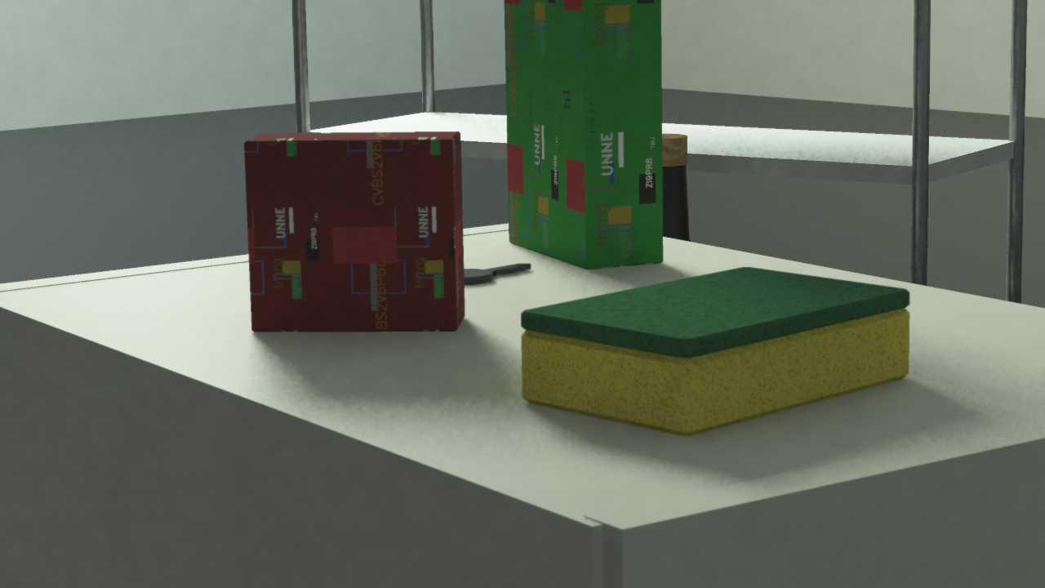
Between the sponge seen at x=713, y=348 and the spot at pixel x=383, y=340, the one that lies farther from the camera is the spot at pixel x=383, y=340.
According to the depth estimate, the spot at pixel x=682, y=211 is 1.40 m from the camera.
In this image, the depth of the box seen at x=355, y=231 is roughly 0.86 m.
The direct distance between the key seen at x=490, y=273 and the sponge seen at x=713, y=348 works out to 0.29 m.
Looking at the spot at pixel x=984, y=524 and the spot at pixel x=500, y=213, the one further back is the spot at pixel x=500, y=213.
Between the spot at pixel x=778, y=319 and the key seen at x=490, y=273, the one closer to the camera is the spot at pixel x=778, y=319.
